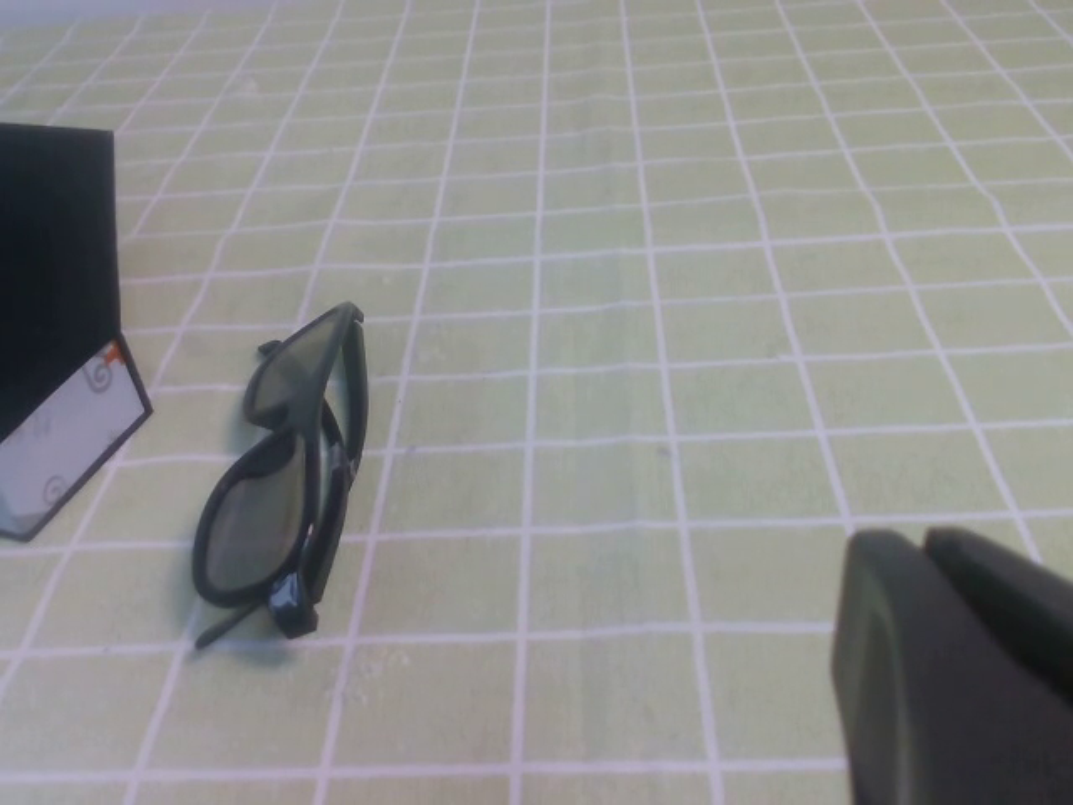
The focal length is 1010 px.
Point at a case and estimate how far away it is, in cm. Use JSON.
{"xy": [59, 334], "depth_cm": 34.8}
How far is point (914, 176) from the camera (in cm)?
49.1
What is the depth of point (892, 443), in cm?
34.8
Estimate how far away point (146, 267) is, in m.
0.484
